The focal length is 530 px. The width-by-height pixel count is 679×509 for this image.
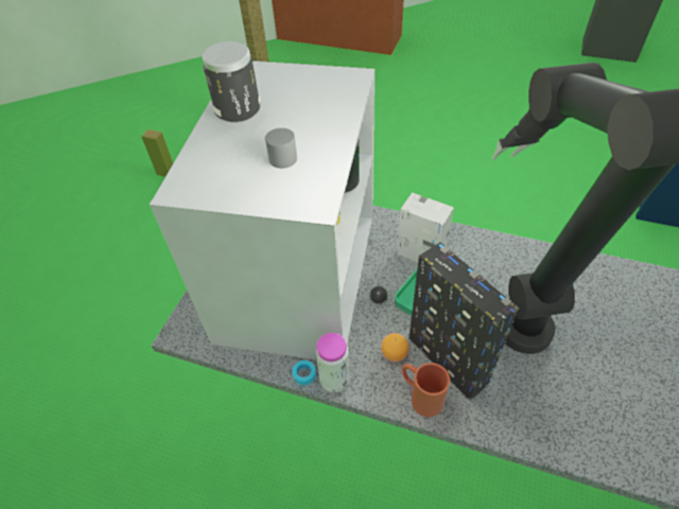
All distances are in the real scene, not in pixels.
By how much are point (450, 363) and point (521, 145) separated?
491 millimetres

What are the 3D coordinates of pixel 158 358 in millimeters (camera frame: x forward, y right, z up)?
(1923, -662, -382)

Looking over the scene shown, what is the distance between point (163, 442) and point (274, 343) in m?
0.846

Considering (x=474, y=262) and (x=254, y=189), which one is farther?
(x=474, y=262)

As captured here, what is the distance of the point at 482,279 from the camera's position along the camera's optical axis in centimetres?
91.8

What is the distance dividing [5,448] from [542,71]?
192.0 centimetres

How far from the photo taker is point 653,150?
2.014ft

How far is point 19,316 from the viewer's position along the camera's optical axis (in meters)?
2.068

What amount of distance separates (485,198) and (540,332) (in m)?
1.347

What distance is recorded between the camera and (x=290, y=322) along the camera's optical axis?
41.65 inches

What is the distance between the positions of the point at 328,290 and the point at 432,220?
1.201ft

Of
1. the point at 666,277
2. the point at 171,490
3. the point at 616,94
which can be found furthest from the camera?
the point at 171,490

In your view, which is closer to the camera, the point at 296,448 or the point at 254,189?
the point at 254,189

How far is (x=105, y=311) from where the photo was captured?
206.9cm

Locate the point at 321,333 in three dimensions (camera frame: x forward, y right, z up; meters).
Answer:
(1.067, -0.036, -0.160)

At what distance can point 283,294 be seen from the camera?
983mm

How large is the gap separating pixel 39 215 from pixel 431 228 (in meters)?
2.010

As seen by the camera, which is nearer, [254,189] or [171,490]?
[254,189]

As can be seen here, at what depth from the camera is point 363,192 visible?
116.7 cm

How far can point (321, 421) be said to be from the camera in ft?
5.737

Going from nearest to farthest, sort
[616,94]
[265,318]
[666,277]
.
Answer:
[616,94] < [265,318] < [666,277]

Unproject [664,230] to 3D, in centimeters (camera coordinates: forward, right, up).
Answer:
(222.8, 137.8, 10.1)

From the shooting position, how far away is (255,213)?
83.0 cm
